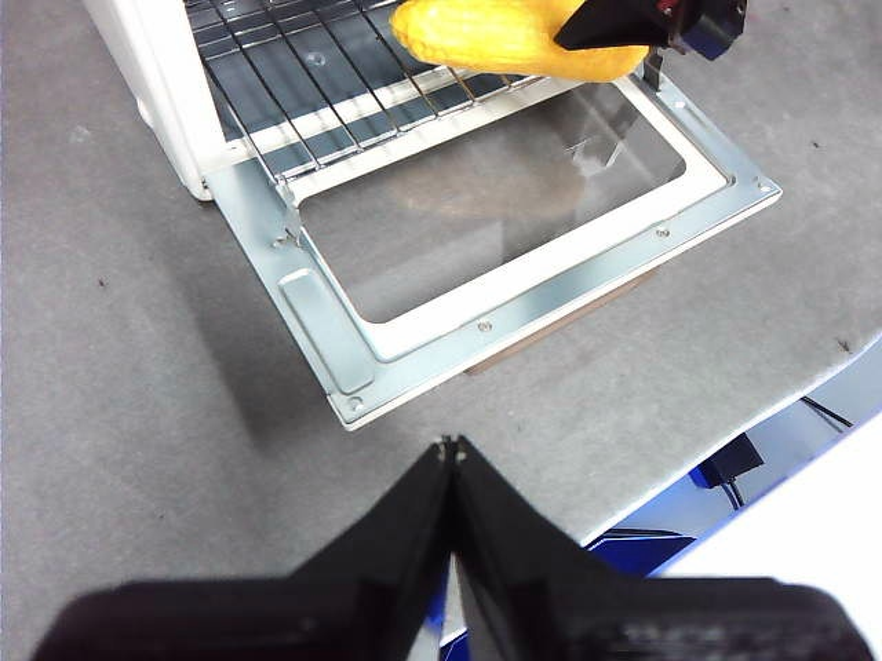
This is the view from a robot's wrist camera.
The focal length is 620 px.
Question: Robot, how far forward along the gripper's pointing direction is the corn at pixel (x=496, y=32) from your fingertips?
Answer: 24.5 centimetres along the approach axis.

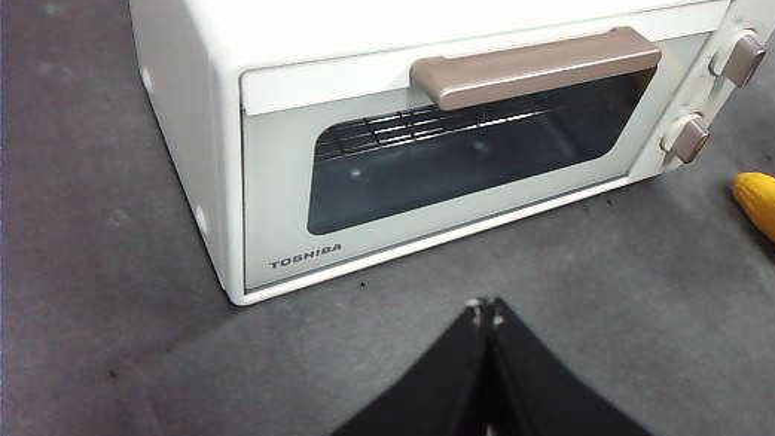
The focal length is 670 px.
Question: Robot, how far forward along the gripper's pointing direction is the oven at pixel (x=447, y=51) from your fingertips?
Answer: 20.2 centimetres along the approach axis.

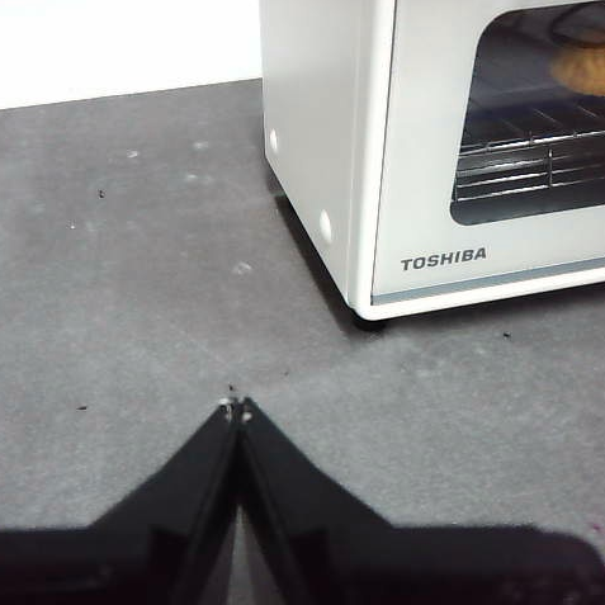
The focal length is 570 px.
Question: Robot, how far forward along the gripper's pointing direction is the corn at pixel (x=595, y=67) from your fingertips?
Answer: 16.3 centimetres along the approach axis.

